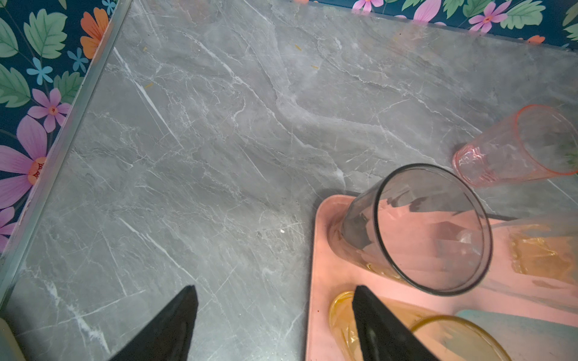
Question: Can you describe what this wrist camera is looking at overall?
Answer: The camera looks down on a grey tabletop with several see-through cups gathered toward the right side, some of them on a pink surface. Dark gripper fingers reach in from the bottom edge, and a colourful patterned covering shows beyond the table's edges.

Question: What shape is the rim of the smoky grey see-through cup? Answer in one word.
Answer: Round

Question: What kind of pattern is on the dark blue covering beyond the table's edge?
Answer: Colourful flowers and leaves

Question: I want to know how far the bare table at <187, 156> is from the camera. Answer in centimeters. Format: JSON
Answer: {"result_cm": 28.7}

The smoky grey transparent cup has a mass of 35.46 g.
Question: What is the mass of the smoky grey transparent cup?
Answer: 35.46 g

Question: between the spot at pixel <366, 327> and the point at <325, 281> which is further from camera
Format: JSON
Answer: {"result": "point at <325, 281>"}

